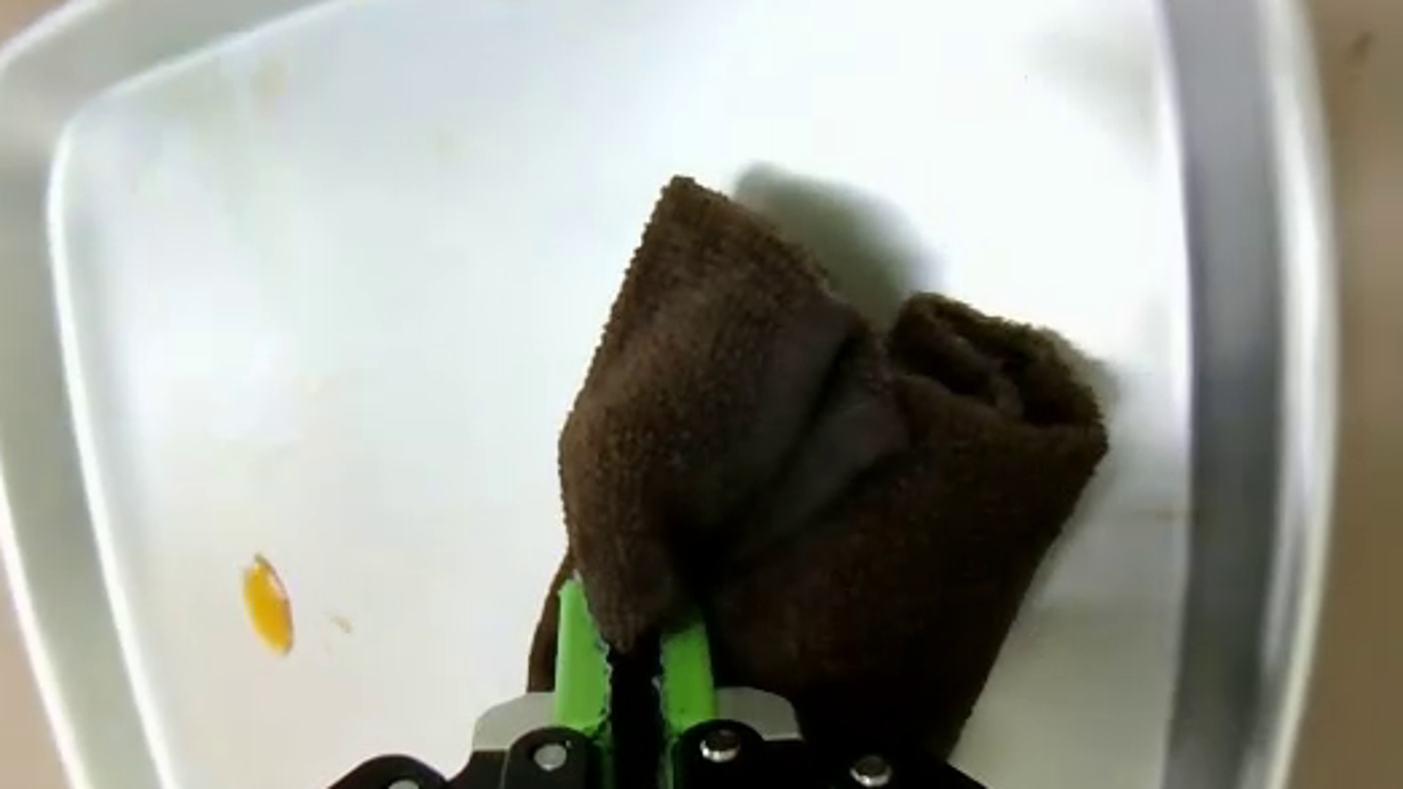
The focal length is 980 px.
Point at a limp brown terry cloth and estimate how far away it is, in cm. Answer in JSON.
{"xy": [816, 479], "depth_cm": 12.2}
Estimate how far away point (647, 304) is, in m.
0.131
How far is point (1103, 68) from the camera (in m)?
0.116
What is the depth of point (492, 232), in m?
0.169
